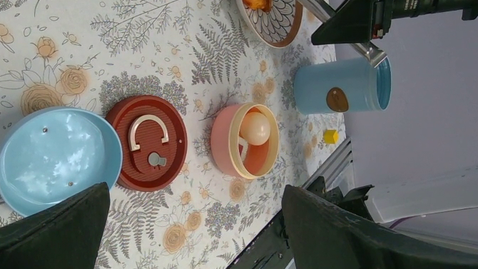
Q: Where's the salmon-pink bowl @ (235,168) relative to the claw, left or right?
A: right
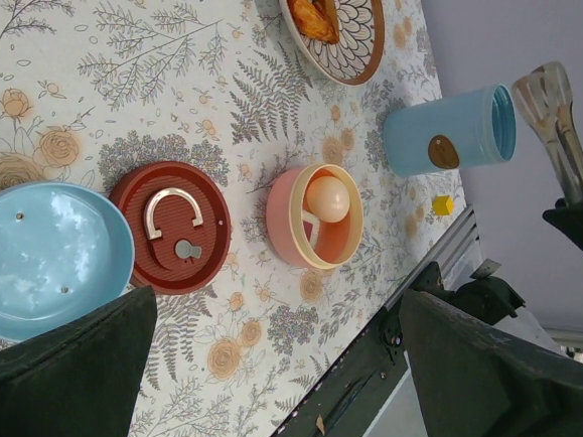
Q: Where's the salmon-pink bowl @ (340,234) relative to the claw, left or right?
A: right
